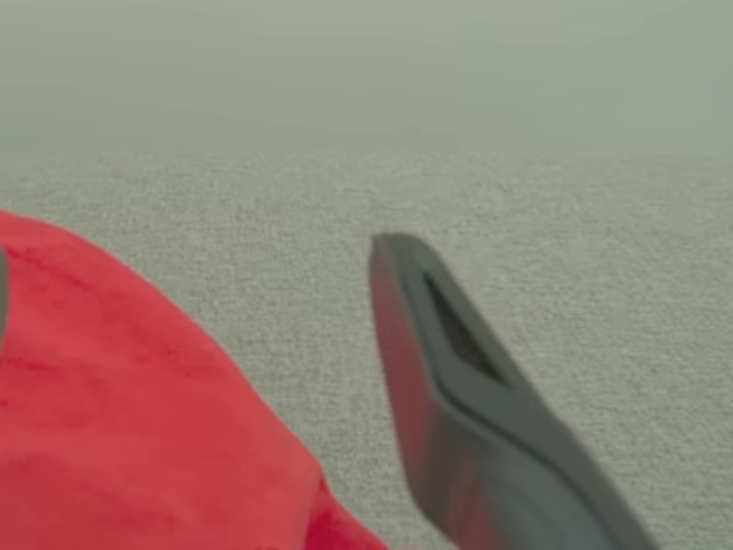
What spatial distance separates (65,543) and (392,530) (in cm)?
10.9

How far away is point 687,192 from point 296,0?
1.194ft

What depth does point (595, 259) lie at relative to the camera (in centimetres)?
42.5

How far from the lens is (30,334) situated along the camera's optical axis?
23.1cm

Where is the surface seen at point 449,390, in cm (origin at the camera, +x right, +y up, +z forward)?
(0.7, -1.1, 8.9)

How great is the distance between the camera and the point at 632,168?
1.724 feet

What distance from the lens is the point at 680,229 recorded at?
0.463 metres

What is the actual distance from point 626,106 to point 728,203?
36.4cm

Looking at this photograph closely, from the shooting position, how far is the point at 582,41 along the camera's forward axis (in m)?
0.805

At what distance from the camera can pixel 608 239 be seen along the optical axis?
0.443 meters

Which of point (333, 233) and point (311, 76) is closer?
point (333, 233)

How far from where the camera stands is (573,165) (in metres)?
0.520

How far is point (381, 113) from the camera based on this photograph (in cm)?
80.8

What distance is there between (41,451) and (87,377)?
0.027 meters

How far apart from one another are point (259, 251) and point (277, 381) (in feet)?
0.277

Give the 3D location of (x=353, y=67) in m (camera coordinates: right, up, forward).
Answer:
(-0.011, 0.176, 0.780)

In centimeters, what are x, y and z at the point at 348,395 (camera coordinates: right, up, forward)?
(-0.7, -4.1, 31.6)

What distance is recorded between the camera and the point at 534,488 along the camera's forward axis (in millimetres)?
81

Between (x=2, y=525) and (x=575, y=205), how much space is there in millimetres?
340
